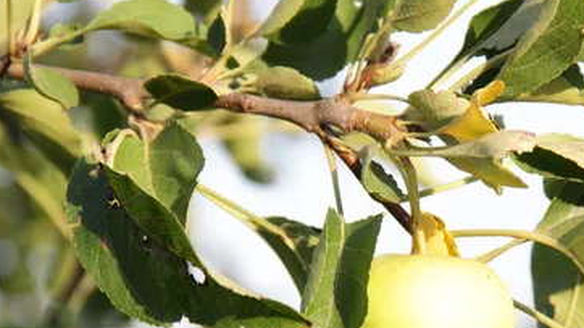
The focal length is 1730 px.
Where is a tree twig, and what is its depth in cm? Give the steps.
Pixel: (357, 172)
Opposite edges: (323, 133), (410, 231)
Span in pixels = sqrt((410 - 323)**2 + (231 - 133)**2) = 131 px
True span ~ 4.8 cm
Depth = focal length * true span / span in pixels = 1730 * 4.8 / 131 = 63.4 cm
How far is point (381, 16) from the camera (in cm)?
67.8
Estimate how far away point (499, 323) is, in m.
0.639
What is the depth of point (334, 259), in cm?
60.7
